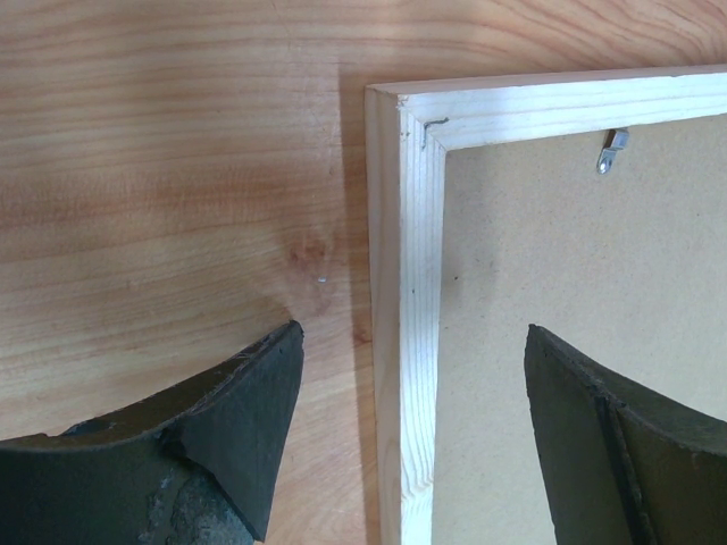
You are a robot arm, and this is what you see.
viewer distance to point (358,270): 15.5cm
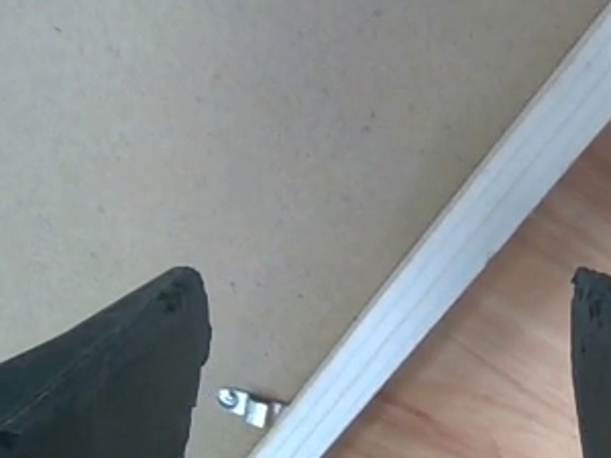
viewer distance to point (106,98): 25.4cm
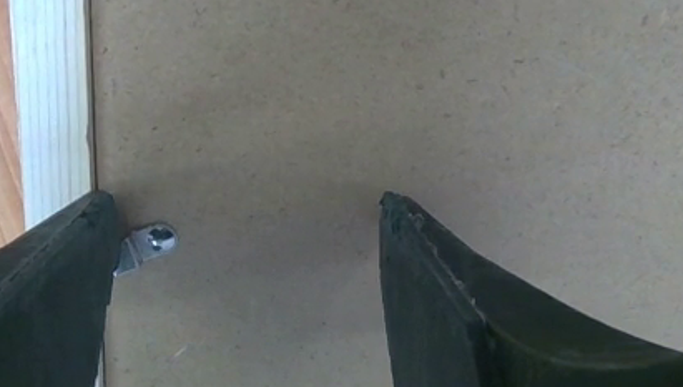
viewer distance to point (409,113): 16.0cm
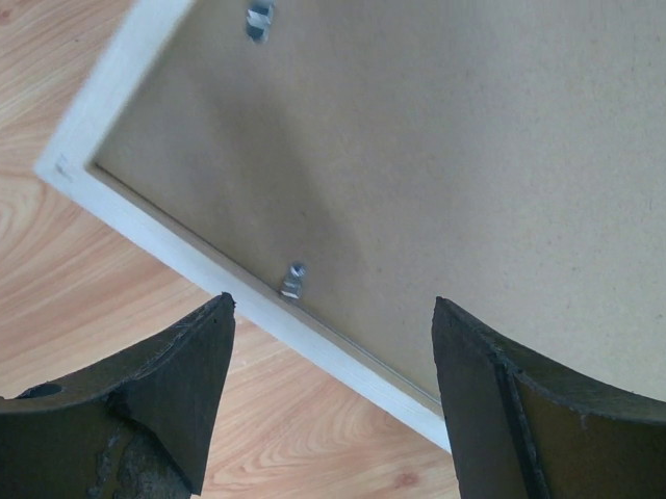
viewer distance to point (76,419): 5.7cm
